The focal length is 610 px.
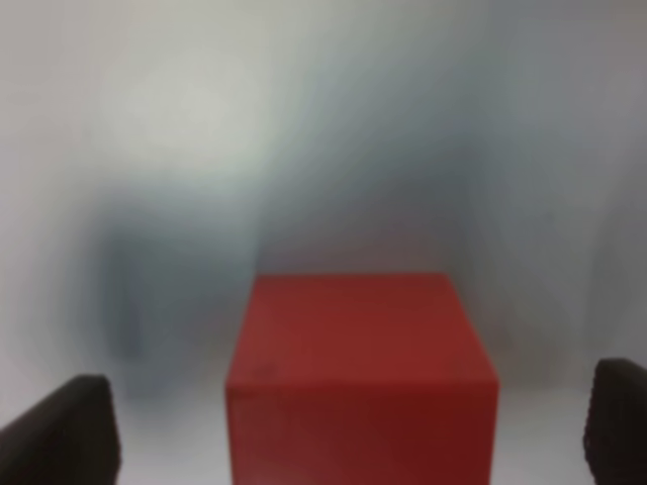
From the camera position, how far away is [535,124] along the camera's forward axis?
4.87 inches

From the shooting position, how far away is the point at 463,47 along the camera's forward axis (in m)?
0.119

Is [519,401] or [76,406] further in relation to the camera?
[519,401]

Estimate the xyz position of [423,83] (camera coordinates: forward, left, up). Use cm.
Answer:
(12.2, -2.0, 3.2)

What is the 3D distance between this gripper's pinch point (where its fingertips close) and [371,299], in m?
0.021

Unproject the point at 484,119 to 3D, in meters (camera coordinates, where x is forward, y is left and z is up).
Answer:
(0.124, -0.033, 0.026)

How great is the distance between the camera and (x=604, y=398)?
11.3 cm

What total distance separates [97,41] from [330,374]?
0.080 meters

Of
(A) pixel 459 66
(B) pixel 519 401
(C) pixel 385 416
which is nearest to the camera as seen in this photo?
(C) pixel 385 416

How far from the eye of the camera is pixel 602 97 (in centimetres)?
12.2

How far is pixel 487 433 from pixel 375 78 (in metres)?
0.069

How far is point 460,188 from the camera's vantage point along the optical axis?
129 millimetres

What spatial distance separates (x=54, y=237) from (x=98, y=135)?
0.084 feet

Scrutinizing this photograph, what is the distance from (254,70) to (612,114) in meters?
0.072

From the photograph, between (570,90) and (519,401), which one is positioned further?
(519,401)

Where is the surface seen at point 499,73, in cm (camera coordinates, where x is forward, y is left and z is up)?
(12.1, -3.5, 3.4)

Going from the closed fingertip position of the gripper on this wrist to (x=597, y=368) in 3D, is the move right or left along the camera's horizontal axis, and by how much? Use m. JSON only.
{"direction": "right", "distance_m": 0.048}

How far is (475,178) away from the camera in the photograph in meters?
0.128

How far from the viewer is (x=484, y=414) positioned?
95 mm

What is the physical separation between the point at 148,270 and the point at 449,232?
6.7cm

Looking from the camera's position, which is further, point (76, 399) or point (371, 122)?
point (371, 122)

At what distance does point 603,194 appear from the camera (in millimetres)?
128

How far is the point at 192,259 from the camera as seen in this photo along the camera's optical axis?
0.135 metres

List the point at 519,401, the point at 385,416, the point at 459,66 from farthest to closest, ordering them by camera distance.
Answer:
the point at 519,401 > the point at 459,66 > the point at 385,416

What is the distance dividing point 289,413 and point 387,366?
0.057ft

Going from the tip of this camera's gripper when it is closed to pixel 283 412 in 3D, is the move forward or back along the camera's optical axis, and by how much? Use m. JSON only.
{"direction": "back", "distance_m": 0.025}

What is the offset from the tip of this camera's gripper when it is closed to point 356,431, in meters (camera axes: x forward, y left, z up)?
(-0.024, -0.001, 0.002)
